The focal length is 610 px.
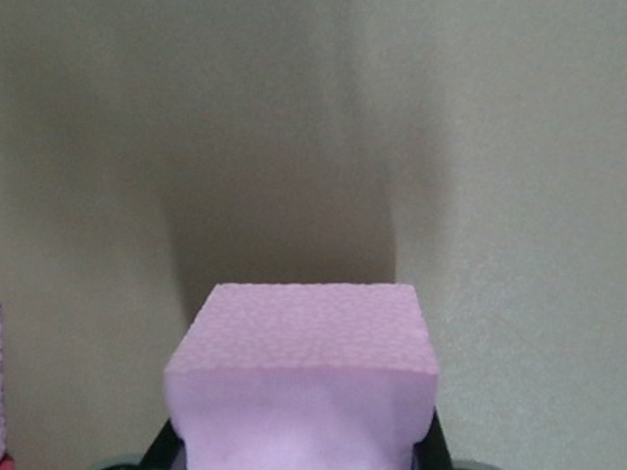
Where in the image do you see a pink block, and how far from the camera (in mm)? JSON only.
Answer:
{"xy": [302, 441], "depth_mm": 136}

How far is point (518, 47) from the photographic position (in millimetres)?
183

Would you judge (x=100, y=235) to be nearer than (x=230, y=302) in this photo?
No

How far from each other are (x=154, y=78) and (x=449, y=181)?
10.0 centimetres

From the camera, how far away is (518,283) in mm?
199

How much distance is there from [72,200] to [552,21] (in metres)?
0.16

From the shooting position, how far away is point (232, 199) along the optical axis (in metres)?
0.20

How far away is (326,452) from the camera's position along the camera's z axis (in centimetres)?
13.6

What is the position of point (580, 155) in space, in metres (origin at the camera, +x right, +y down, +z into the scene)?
(0.086, -0.026, 0.189)

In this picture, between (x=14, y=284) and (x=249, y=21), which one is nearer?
(x=249, y=21)

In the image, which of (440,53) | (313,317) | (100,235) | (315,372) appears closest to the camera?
(315,372)

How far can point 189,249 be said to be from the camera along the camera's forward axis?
20.5 cm

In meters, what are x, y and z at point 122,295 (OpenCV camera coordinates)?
(-0.065, 0.021, 0.210)

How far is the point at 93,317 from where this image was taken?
0.697 feet

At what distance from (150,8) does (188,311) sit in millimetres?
99

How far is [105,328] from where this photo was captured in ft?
0.70

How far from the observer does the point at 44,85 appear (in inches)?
7.76

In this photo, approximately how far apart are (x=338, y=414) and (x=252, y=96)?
105mm
